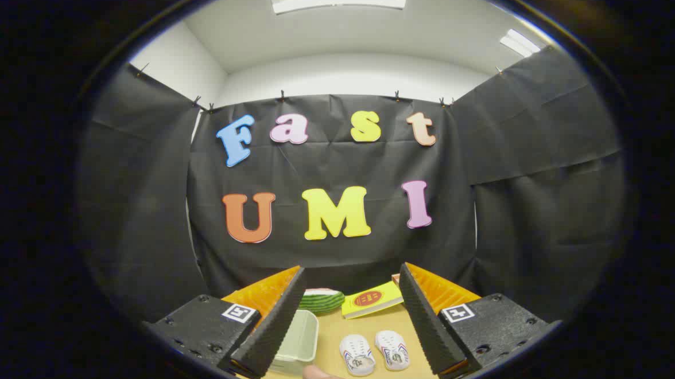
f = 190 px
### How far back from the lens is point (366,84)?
128.0 centimeters

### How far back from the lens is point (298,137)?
107.3 centimeters

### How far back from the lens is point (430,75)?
134.0 centimeters

